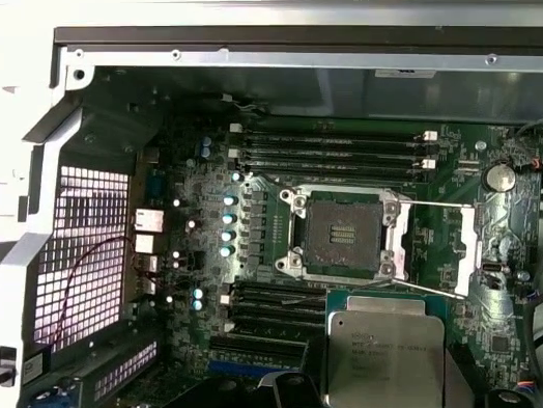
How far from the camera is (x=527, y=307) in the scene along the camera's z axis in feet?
0.856

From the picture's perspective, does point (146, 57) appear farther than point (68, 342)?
No

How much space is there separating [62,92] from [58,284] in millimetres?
102

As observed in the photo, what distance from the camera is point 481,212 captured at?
27.7 centimetres

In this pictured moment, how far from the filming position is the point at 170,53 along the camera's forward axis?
0.596 ft

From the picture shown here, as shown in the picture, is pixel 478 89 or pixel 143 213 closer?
pixel 478 89

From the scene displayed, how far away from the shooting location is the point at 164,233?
0.307 meters

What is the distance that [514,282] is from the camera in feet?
0.896

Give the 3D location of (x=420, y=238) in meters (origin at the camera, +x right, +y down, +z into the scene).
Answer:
(0.105, 0.024, 0.286)

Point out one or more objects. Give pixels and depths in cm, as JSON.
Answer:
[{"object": "cpu", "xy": [387, 358], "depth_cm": 14.5}]

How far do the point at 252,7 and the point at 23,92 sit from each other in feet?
0.625

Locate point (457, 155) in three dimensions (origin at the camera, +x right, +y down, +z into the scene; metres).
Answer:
(0.130, -0.034, 0.281)

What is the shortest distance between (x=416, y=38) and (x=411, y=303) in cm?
10.3

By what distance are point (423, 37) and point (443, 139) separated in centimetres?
13.9

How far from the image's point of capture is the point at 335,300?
164 millimetres

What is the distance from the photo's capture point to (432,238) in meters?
0.284

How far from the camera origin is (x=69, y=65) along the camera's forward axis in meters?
0.193

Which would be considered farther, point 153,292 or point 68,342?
point 153,292
